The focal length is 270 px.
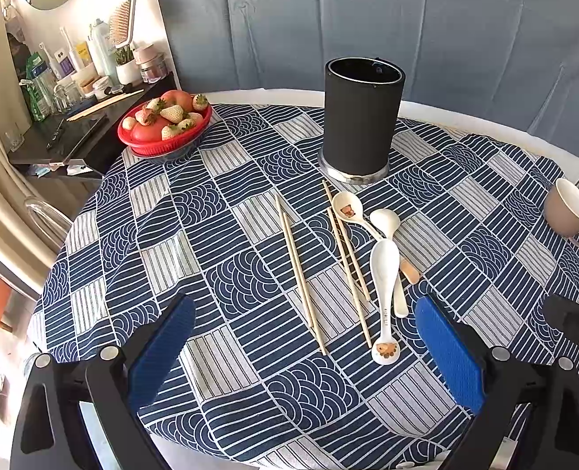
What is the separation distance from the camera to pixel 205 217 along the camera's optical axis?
0.38 metres

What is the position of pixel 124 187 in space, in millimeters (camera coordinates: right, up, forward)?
(-306, 82, 433)

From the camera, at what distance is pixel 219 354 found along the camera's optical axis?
270 millimetres

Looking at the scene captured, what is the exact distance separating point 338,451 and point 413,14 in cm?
67.2

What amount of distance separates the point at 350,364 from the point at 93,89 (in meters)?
0.85

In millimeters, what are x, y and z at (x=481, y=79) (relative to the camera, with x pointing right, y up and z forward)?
(412, 331, 407)

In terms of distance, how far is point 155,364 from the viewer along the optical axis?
0.249 ft

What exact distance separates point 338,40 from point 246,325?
538 millimetres

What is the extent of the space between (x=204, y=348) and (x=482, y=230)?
1.328ft

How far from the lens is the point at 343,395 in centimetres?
23.7

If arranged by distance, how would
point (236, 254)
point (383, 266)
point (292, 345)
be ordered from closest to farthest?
point (292, 345) < point (383, 266) < point (236, 254)

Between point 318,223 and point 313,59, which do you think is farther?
point 313,59

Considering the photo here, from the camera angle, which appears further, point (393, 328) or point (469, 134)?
point (469, 134)

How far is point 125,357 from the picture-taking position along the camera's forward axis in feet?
0.22

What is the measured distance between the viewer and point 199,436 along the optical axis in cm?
21.5

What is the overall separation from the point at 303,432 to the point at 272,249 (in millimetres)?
218

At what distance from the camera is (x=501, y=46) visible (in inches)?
12.74

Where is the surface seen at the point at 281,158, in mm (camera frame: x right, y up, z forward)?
(-14, 126, 440)

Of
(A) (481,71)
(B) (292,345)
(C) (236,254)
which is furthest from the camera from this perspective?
(A) (481,71)

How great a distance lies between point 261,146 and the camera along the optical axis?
0.46 metres

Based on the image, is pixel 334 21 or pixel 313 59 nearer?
pixel 334 21

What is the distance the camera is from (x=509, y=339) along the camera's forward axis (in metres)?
0.24

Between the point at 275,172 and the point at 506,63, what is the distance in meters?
0.55
